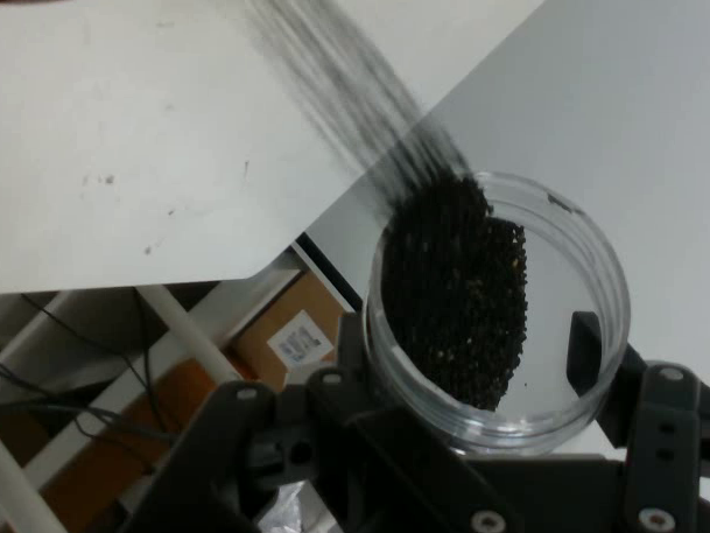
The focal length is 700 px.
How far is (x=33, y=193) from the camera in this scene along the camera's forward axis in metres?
0.40

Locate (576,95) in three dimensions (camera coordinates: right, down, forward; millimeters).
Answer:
(318, -247, 1017)

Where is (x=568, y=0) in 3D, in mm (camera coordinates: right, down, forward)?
(301, -376, 998)

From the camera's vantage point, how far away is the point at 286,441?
140 mm

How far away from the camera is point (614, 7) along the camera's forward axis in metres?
0.96

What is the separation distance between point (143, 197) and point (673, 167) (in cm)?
77.3

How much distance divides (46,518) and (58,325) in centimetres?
66.2

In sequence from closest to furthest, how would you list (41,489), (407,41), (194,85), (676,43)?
(194,85) < (407,41) < (676,43) < (41,489)

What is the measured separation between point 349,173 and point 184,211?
0.843 ft

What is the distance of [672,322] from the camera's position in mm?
1023

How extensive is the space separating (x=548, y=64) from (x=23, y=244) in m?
0.80

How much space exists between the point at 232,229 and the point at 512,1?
1.146 feet

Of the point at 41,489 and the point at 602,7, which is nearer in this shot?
the point at 602,7

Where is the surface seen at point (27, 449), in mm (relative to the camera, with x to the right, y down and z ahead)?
(-792, 443, 1729)

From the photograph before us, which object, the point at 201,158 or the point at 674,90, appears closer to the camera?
the point at 201,158

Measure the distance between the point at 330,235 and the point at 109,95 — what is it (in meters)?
0.83

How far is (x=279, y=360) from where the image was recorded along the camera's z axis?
1.41 metres

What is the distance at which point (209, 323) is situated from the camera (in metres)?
1.26

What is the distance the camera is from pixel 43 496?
4.485 feet

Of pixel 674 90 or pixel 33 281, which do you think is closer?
pixel 33 281

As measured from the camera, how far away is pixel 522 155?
104.5 centimetres

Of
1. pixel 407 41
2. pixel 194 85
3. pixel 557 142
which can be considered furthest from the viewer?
pixel 557 142

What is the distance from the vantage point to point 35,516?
2.555 feet
